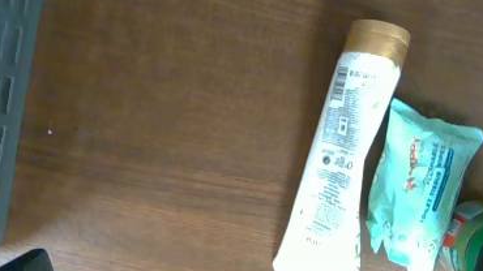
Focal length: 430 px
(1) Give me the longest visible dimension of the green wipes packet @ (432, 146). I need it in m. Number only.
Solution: 0.116
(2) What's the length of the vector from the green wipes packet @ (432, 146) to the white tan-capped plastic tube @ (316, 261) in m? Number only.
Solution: 0.125
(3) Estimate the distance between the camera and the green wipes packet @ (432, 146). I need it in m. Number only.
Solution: 0.320
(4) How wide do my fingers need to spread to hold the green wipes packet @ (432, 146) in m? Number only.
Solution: 0.063
